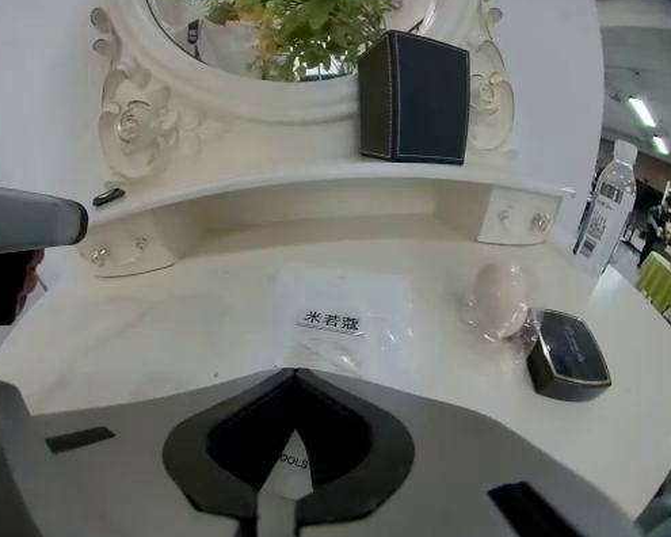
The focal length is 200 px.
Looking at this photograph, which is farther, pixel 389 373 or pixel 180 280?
pixel 180 280

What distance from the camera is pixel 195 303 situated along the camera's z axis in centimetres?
15.5

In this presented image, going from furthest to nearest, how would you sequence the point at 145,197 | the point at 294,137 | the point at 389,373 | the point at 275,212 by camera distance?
the point at 275,212
the point at 294,137
the point at 145,197
the point at 389,373

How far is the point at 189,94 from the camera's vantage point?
17.2 centimetres

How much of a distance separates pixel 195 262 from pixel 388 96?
26.7 centimetres

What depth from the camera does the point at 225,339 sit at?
129 millimetres

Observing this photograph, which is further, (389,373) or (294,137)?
(294,137)

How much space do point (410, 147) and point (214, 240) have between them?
0.262 meters

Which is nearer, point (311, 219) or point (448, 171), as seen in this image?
point (448, 171)

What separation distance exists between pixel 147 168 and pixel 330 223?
0.295 m

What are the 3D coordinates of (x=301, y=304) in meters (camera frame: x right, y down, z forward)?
(-0.027, 0.029, 0.160)

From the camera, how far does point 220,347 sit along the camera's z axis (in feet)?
0.403

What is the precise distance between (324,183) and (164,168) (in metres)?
0.243

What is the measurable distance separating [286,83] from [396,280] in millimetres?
258

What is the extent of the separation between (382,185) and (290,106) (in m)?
0.166

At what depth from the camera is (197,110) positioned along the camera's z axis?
19.3 cm

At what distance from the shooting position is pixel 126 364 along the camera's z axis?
98mm

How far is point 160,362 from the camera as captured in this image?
0.105 meters

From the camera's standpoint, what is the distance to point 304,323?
0.474ft

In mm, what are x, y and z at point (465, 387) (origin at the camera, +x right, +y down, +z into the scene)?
(79, 69, 104)

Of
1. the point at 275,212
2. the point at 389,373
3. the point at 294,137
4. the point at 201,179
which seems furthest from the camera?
the point at 275,212

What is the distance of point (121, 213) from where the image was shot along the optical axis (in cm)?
13.6

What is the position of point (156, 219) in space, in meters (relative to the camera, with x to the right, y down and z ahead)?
(-0.195, -0.056, 0.172)
